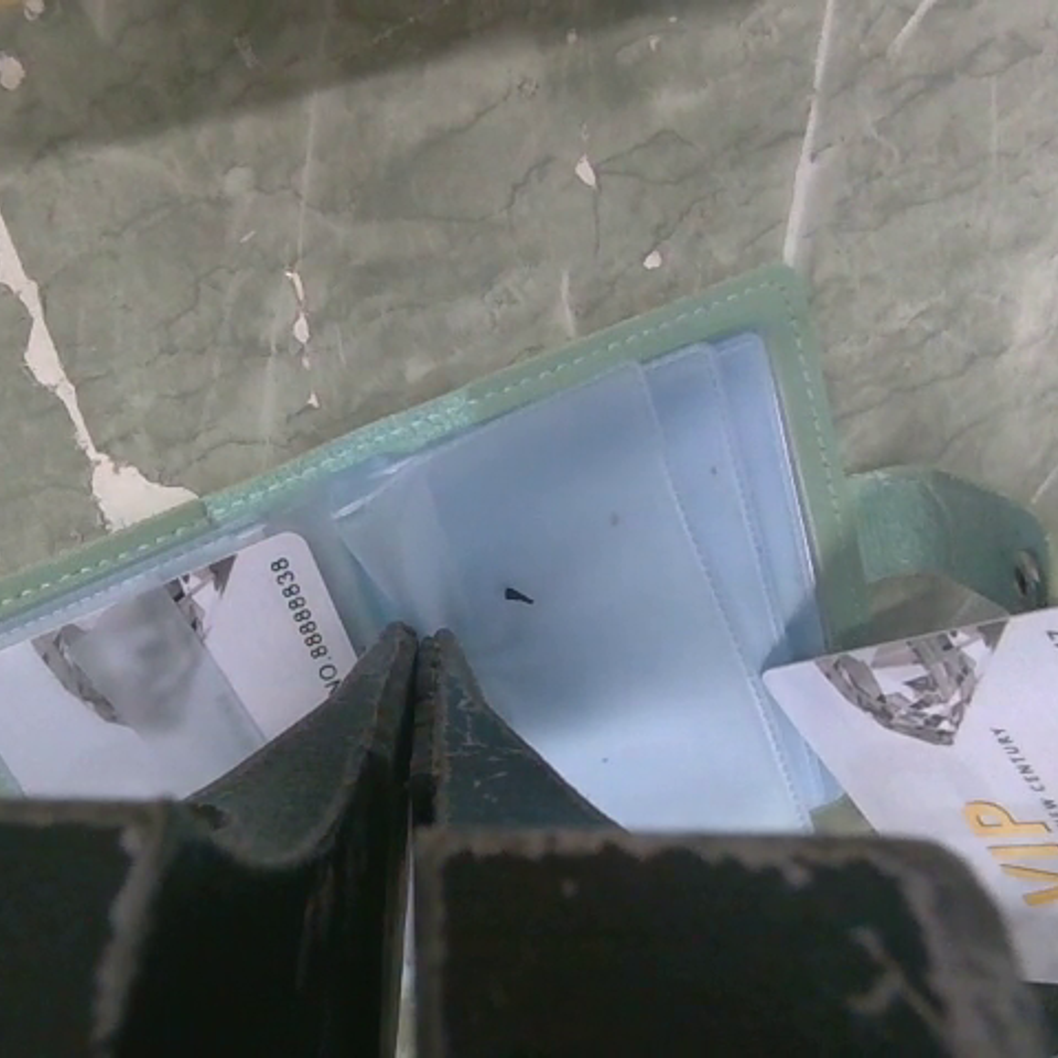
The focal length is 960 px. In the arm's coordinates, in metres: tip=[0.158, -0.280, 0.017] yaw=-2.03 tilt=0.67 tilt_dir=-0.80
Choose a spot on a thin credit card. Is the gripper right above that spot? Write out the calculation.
Thin credit card: pixel (135, 699)
Spot straight below the gripper: (406, 621)
Gap right in the picture ≈ -0.043 m
Gap up in the picture ≈ -0.009 m
Picture right, in the arm's axes = (cos(yaw), sin(yaw)) = (cos(-2.03), sin(-2.03)) = (-0.443, -0.896)
Picture up, in the arm's axes = (-sin(yaw), cos(yaw)) = (0.896, -0.443)
Move = gap right × picture right + gap up × picture up = -0.043 × (-0.443, -0.896) + (-0.009) × (0.896, -0.443) = (0.011, 0.043) m
Goal = tip + move = (0.158, -0.280) + (0.011, 0.043) = (0.169, -0.237) m
Length of the move = √(0.011² + 0.043²) = 0.044 m
Lined up (within 0.02 m)? 0.044 ≥ 0.02, so no
